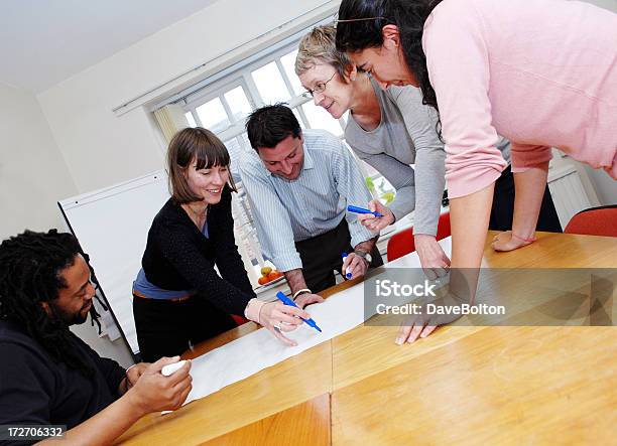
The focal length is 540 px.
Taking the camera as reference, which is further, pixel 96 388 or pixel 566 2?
pixel 96 388

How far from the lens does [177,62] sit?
4051mm

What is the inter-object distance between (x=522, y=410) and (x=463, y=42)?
593mm

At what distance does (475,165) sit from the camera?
3.05 ft

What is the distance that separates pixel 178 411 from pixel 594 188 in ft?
11.9

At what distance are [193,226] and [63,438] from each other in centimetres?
88

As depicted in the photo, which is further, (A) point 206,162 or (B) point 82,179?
(B) point 82,179

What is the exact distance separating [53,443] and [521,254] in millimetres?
1093

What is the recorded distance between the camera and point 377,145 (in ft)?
6.35

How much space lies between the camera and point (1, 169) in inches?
131

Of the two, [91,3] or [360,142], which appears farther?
[91,3]

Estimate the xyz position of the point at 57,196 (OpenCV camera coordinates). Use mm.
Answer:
(-1823, -191, 3902)

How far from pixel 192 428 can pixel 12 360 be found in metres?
0.41

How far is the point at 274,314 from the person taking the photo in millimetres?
1438

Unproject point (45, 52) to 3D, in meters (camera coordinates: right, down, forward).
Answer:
(-1.78, -1.15, 3.63)

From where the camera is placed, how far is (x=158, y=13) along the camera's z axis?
3744 mm

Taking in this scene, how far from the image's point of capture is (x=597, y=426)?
505 millimetres

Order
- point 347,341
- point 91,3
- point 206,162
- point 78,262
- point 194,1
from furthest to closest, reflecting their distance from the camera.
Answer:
point 194,1, point 91,3, point 206,162, point 78,262, point 347,341

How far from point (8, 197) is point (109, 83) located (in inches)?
50.2

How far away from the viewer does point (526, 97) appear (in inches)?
37.5

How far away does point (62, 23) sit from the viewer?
3320mm

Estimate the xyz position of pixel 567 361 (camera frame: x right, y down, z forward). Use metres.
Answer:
(0.32, 0.17, 0.66)

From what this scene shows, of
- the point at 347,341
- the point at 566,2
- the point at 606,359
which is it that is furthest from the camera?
the point at 347,341
